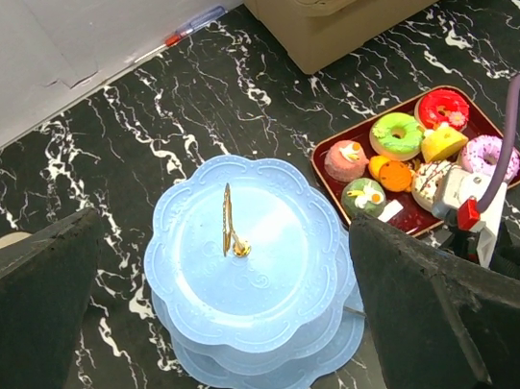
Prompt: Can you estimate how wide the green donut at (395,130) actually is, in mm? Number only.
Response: 63

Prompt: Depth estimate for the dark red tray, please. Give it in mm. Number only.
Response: 529

